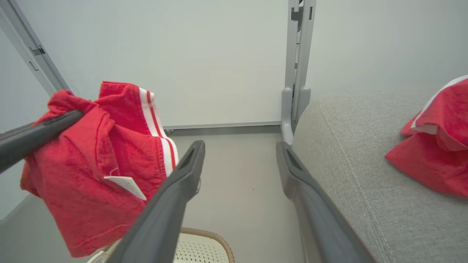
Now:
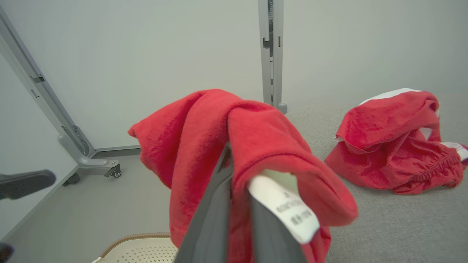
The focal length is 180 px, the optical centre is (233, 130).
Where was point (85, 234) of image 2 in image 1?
hidden
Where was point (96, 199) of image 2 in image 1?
hidden
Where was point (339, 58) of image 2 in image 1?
[378, 37]
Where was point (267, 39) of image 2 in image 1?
[296, 10]
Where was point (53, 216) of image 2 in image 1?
hidden
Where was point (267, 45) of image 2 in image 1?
[295, 17]
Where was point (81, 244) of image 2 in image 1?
hidden
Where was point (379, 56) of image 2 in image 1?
[423, 38]
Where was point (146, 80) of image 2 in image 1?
[155, 55]
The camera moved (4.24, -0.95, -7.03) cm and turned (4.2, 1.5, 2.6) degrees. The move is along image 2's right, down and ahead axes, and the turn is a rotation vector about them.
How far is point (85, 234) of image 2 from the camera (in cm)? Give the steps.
Same point in image 1: hidden, so can't triangulate
Estimated depth ≈ 64.1 cm
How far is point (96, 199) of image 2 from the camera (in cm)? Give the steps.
Same point in image 1: hidden, so can't triangulate
Estimated depth ≈ 77.5 cm
